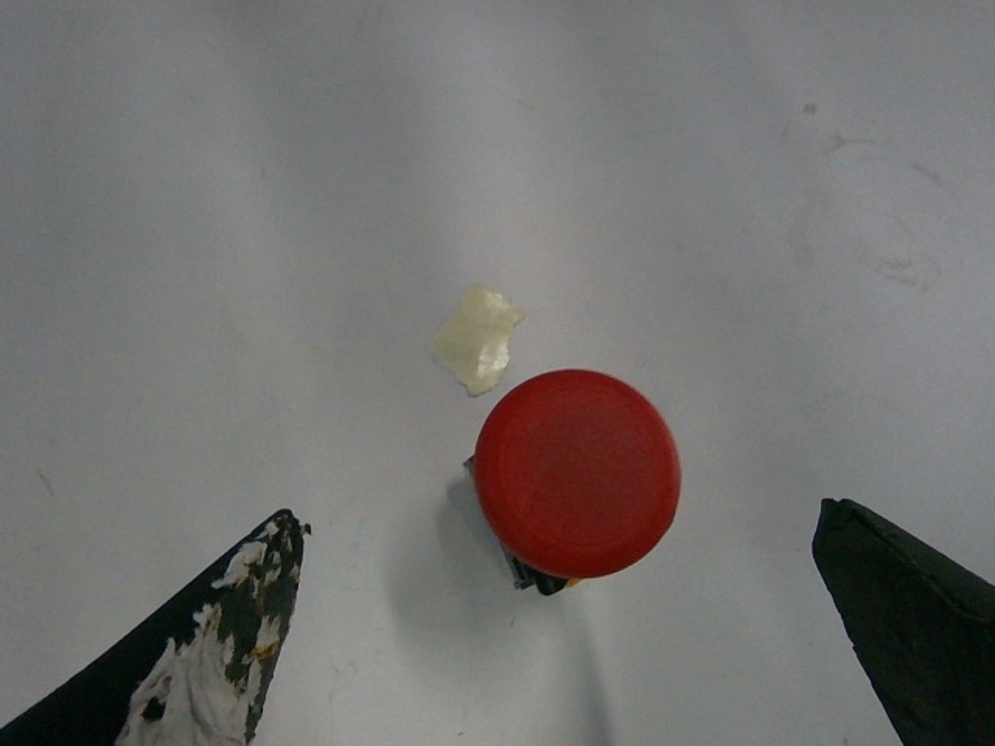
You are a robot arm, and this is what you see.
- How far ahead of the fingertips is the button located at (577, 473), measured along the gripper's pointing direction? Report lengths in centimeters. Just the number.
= 1.2
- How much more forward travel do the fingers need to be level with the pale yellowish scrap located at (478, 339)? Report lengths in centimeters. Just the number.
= 9.9
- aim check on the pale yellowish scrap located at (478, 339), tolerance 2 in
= yes
